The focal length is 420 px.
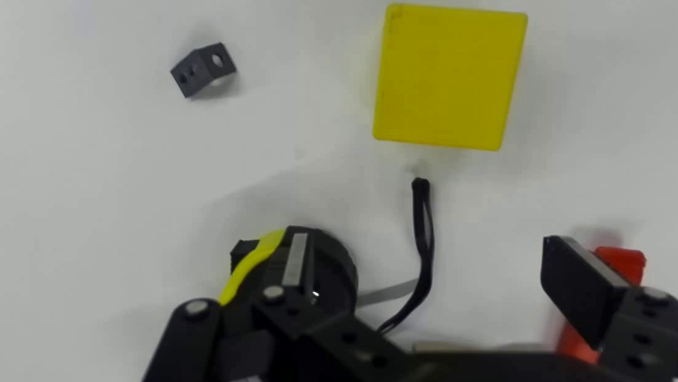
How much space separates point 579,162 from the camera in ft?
0.679

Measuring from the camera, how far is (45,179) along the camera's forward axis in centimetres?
24.0

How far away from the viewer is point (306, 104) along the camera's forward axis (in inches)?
8.35

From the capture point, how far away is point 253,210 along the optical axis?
233 millimetres

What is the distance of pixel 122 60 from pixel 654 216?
0.279m

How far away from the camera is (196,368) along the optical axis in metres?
0.086

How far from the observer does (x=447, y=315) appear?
0.241 meters

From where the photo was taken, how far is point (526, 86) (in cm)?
19.9

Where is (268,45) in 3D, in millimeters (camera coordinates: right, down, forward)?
(-34, -70, 205)

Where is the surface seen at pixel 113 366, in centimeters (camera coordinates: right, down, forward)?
(-14.9, 11.6, 27.8)

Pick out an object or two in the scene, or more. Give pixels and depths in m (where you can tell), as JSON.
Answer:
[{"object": "bright yellow cube-shaped block", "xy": [450, 76], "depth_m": 0.154}, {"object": "thin red-orange stick", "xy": [624, 263]}, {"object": "rounded black tape measure", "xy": [334, 259], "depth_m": 0.213}, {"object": "small dark grey angled bracket", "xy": [203, 70], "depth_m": 0.199}, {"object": "smooth round white table", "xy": [53, 179], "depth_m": 0.240}, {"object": "thin black looped strap", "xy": [426, 272], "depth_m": 0.227}]

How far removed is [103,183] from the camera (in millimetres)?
237

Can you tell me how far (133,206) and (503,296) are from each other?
0.214m

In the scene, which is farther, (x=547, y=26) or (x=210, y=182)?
(x=210, y=182)

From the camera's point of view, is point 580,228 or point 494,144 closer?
point 494,144

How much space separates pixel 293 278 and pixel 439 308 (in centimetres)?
14.1

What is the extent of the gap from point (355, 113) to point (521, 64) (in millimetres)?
81

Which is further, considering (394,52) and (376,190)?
(376,190)
